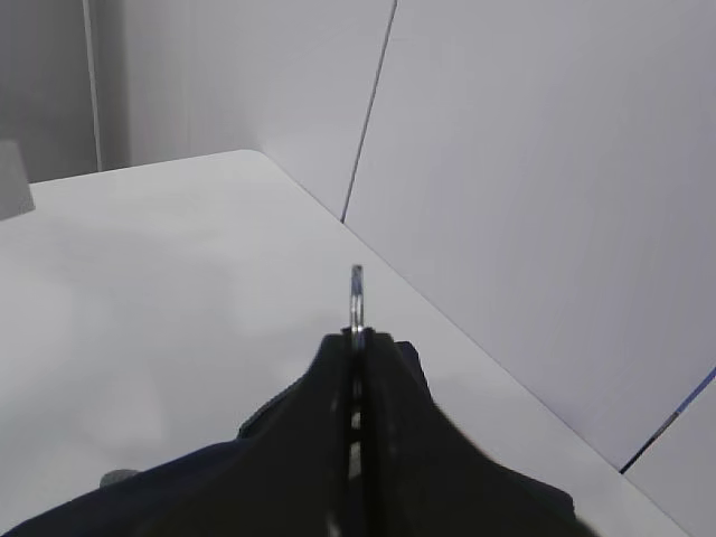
How far away does the spot at 197,176 sit from the point where this was shot?
76.7cm.
Identify the one closer to the camera: the pale wall at pixel 538,168 or the spot at 380,433.
The spot at 380,433.
How far away from the viewer does the spot at 244,349 sit?
53.2cm.
Estimate how far the pale wall at pixel 538,168 lies from the spot at 300,47 in the physical scene.
34.1cm.
Now find how far the spot at 244,349 is from the spot at 512,227.
28.0cm.
How far does the camera sit from the spot at 300,47?
66.3cm.
The spot at 77,150 or the spot at 439,227, farther from camera?
The spot at 77,150.
